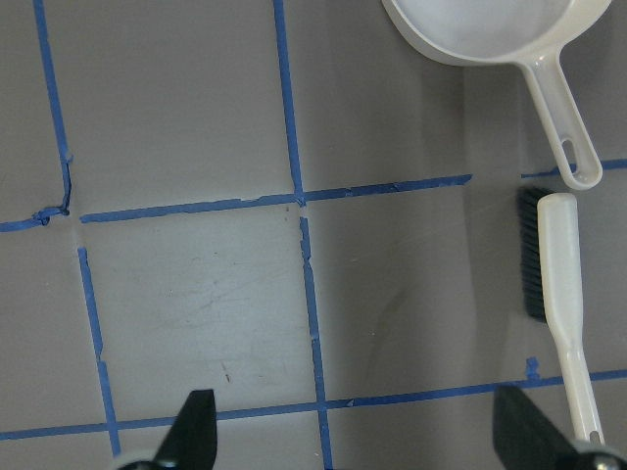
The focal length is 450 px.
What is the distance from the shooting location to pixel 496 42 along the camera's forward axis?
0.466m

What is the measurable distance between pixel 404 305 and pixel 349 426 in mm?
156

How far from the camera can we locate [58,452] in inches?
20.57

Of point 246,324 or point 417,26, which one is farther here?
point 246,324

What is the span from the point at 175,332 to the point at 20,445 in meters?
0.230

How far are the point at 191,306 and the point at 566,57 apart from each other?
478 mm

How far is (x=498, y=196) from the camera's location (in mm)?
488

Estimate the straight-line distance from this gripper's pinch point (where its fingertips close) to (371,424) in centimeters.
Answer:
39.9

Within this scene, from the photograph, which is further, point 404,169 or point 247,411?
point 247,411

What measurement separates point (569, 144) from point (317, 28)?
28.3 cm

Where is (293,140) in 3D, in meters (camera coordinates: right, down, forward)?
(-0.024, -0.101, 0.477)

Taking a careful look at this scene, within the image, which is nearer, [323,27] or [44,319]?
[323,27]

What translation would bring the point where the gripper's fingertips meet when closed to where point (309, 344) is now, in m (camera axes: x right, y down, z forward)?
(-0.020, 0.063, 0.348)

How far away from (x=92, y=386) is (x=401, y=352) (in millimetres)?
350

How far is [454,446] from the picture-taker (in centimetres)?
52.7

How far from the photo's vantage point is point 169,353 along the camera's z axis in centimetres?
50.8

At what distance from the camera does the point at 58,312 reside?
499 mm

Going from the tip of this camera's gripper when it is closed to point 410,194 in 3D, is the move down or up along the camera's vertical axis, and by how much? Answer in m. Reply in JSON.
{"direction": "up", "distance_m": 0.103}

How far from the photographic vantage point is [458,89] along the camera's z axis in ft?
1.551

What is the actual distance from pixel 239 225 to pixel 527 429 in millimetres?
398

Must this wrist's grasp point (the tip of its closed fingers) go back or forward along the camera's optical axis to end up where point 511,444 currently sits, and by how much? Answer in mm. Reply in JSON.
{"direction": "back", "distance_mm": 29}

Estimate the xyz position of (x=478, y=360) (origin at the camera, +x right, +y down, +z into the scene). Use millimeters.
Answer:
(183, 140, 513)

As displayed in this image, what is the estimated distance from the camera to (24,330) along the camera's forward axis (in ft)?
1.645

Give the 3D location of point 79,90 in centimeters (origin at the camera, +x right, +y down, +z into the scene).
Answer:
(-24.3, -15.1, 46.7)

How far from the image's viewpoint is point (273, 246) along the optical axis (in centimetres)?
49.3
